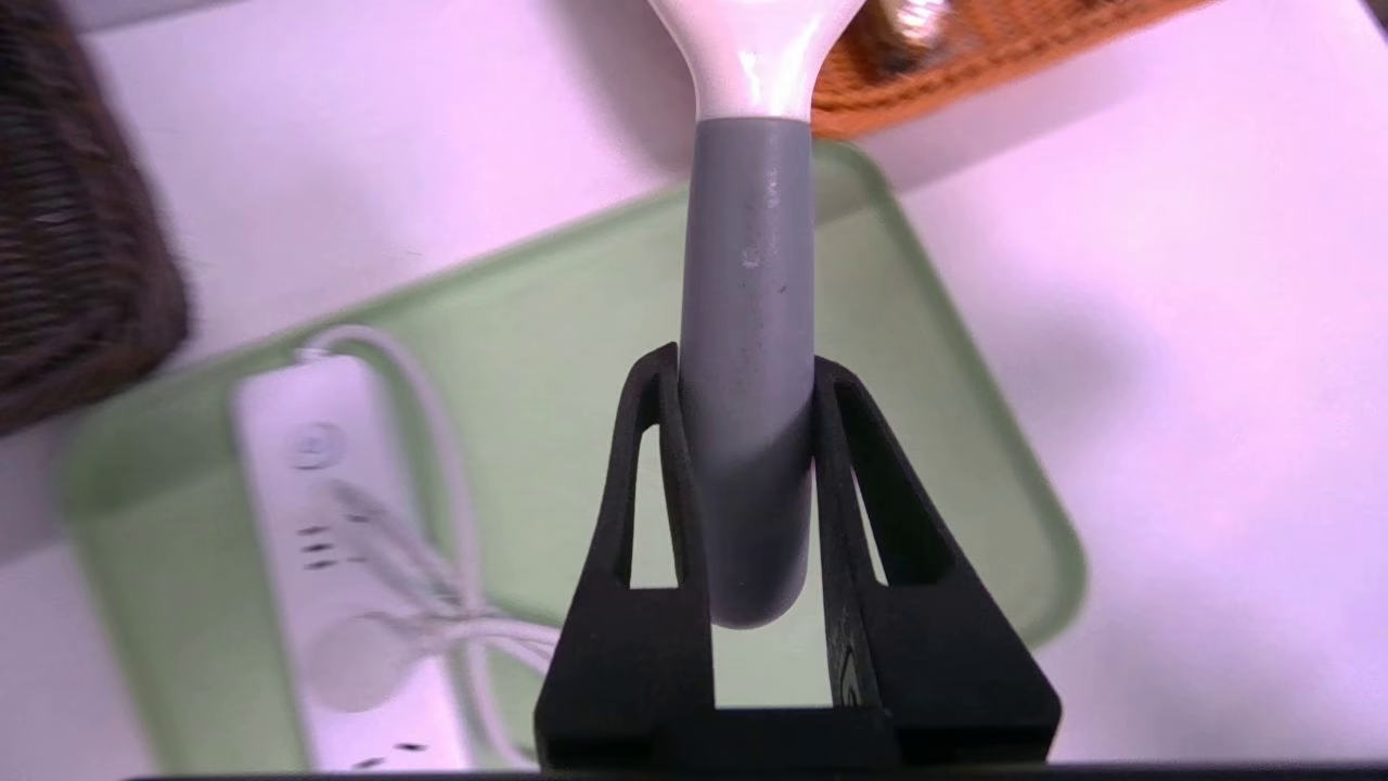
in this photo, which way does the power strip at pixel [310, 408] have to slide to end up at the dark basket at pixel [99, 327]: right or left?
left
Is the grey handle at pixel [749, 242] over 1.6 inches wide?
No
Versus the power strip at pixel [310, 408], is the green tray at pixel [527, 329] further right or further left in the image?
right
